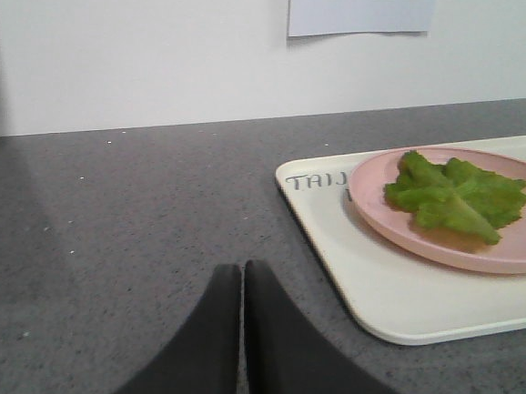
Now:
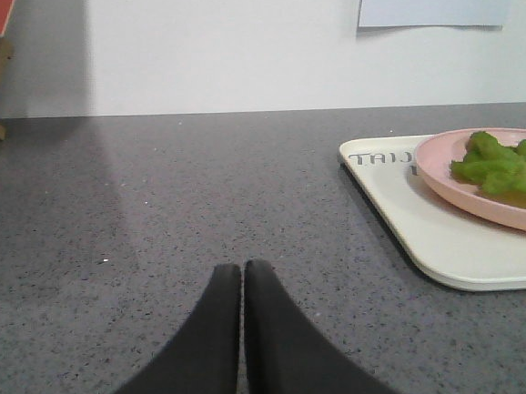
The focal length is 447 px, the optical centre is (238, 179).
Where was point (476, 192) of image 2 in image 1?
[409, 222]
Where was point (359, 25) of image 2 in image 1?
[289, 34]
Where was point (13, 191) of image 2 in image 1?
out of view
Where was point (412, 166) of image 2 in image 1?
[347, 190]
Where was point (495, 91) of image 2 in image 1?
[422, 95]
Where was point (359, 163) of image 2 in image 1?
[296, 188]
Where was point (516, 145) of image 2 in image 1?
[445, 163]
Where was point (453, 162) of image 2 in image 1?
[387, 185]
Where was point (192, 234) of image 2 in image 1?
[123, 293]
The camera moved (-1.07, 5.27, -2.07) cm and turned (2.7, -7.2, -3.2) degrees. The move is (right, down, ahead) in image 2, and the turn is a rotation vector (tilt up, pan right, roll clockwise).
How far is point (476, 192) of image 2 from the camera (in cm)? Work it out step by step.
Match in image 1: (409, 222)
Lens distortion: small
Corrected for the turn = (409, 222) rotated by (-2.7, 7.2, 3.2) degrees = (475, 258)
Disparity in y = 258 - 192 = 66 px
Pixels from centre = 258 - 179 = 79 px
Depth = (focal length * move down - pixels from centre * move ahead) / disparity = (447 * 5.27 - 79 * (-2.07)) / 66 = (2355.69 - (-163.53)) / 66 = 2519.22 / 66 = 38.2 cm
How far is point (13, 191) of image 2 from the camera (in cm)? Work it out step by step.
Match in image 1: out of view, so can't triangulate
Depth: about 44.6 cm
